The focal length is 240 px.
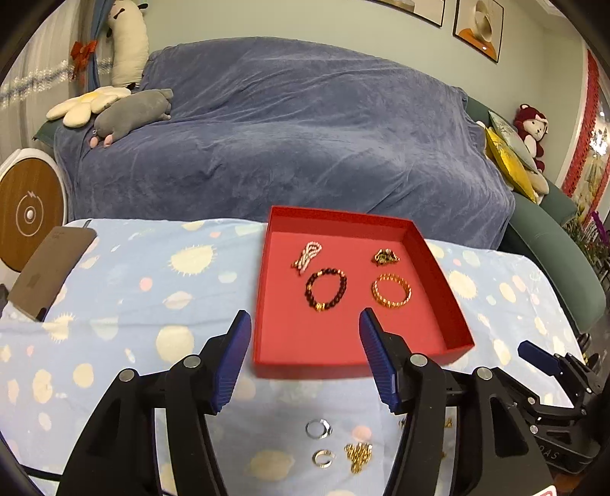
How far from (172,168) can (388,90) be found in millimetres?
1120

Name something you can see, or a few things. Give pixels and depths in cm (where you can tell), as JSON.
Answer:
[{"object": "red tray", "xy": [439, 276], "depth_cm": 28.9}, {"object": "gold chain", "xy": [358, 456]}, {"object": "brown card", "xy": [50, 267]}, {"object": "gold bangle", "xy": [391, 290]}, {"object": "blue-covered sofa", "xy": [297, 126], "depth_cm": 87.6}, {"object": "dark bead bracelet", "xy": [326, 289]}]

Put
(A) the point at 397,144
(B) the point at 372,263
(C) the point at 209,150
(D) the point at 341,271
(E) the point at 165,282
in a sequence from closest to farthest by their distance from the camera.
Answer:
(E) the point at 165,282
(D) the point at 341,271
(B) the point at 372,263
(C) the point at 209,150
(A) the point at 397,144

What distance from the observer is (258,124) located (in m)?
0.864

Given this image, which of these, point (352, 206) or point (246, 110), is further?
point (246, 110)

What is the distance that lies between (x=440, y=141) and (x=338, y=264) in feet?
3.647

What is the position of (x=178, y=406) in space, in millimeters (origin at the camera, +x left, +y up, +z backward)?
(37, -43, -50)

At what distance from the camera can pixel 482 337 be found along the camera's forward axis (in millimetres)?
264

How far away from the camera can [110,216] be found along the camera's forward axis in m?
0.721

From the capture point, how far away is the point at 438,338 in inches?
10.42

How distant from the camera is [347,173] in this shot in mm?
751

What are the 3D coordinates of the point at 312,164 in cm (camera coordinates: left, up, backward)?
(-2.1, 30.1, -73.4)

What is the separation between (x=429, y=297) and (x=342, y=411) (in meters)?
0.207

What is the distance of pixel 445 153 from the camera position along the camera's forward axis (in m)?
0.948

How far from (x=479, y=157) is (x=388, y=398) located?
144.3cm

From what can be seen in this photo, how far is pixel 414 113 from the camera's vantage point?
1.021 m

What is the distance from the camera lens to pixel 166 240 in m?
0.325

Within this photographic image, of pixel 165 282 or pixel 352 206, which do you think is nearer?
pixel 165 282
